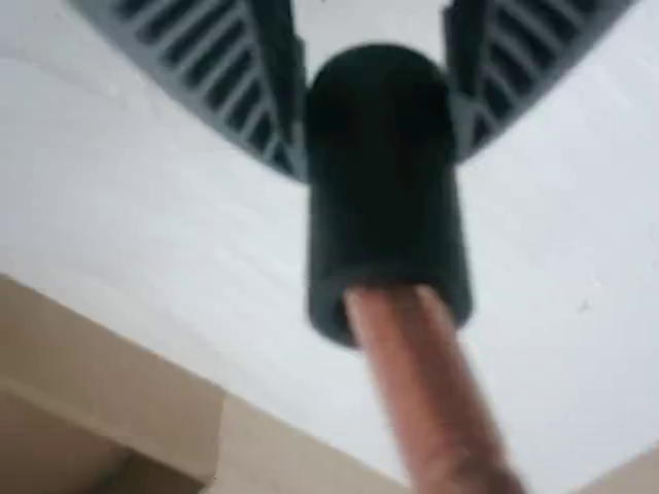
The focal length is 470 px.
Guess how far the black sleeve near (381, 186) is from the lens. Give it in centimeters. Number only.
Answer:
10.4
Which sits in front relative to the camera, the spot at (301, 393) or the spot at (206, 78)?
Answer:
spot at (206, 78)
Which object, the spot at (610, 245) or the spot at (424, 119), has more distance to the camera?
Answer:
spot at (610, 245)
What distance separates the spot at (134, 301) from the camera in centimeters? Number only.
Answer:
30.6
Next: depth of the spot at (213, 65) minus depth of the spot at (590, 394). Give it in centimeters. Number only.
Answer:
-17.7
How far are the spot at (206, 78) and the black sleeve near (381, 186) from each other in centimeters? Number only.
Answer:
4.4
